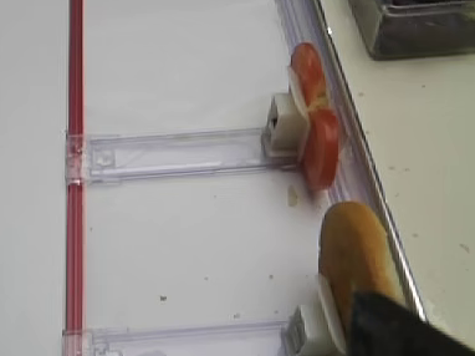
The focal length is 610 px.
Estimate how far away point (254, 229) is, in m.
0.376
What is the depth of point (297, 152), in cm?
38.7
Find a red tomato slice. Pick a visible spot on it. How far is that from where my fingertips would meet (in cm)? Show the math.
Where the fingertips would meet: pixel (153, 337), depth ≈ 12.1 cm
Red tomato slice: pixel (322, 149), depth ≈ 34.1 cm
Ahead = object depth − fingertip depth = 34.1 − 12.1 = 22.0 cm
Right of the fingertips ≈ 9.6 cm
Down from the fingertips ≈ -5.4 cm
Straight-line distance = √(ahead² + right² + down²) = √(22.0² + 9.6² + (-5.4)²) = 24.6 cm
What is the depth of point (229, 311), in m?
0.347
